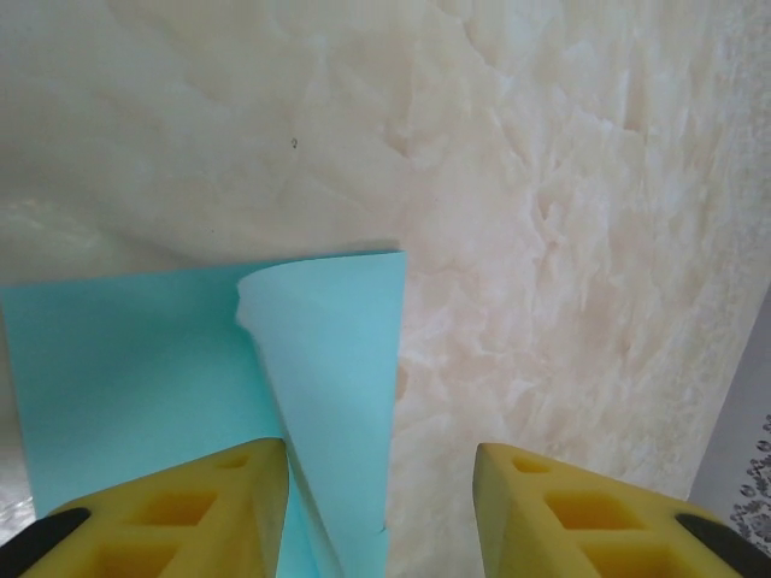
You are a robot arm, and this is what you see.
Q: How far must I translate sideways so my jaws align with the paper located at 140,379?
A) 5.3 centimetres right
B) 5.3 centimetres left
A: B) 5.3 centimetres left
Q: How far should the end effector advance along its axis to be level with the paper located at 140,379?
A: 1.4 centimetres
